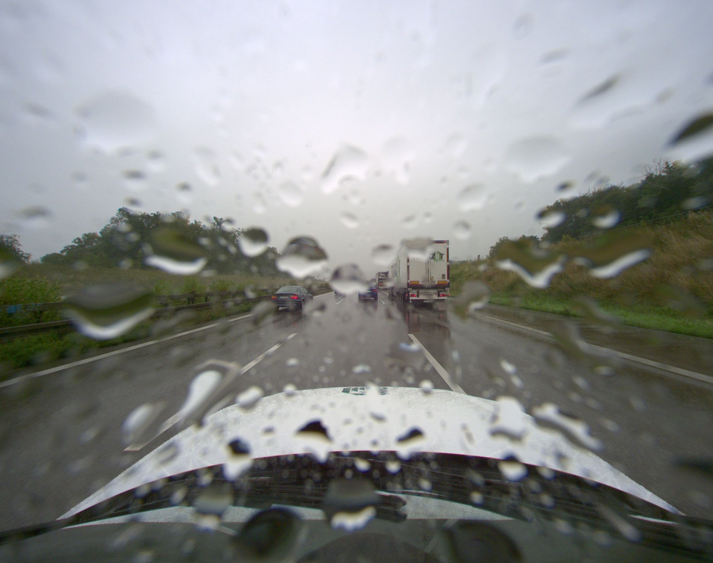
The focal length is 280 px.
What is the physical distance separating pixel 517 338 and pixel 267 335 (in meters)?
12.2

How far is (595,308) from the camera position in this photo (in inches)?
510

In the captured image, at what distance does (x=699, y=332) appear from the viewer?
735 centimetres

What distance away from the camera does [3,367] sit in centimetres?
526

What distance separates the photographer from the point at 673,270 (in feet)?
37.6

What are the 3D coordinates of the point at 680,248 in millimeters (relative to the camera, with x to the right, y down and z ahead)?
(14986, -1529, 12605)

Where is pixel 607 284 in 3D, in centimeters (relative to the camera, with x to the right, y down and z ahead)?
(1270, 16, 1383)

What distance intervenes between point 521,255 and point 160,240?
286 feet

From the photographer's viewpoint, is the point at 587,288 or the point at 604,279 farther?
the point at 587,288

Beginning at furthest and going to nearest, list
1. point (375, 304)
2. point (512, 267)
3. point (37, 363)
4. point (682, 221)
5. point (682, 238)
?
1. point (512, 267)
2. point (375, 304)
3. point (682, 221)
4. point (682, 238)
5. point (37, 363)

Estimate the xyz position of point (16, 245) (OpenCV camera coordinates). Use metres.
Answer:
(-66.05, -6.92, 55.36)

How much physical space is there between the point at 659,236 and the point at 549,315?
917 cm

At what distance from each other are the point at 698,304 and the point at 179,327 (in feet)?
63.1

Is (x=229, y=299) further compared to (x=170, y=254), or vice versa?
(x=170, y=254)

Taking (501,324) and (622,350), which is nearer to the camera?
(622,350)

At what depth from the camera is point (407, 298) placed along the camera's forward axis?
19.3 metres

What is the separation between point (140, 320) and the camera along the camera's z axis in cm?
850

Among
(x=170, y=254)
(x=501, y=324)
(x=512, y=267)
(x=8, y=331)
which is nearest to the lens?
(x=8, y=331)

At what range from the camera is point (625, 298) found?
513 inches

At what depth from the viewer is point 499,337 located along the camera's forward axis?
24.4ft

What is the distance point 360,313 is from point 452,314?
9.27 metres

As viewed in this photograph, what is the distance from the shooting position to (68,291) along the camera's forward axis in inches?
275

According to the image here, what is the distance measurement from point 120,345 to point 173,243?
85535 mm
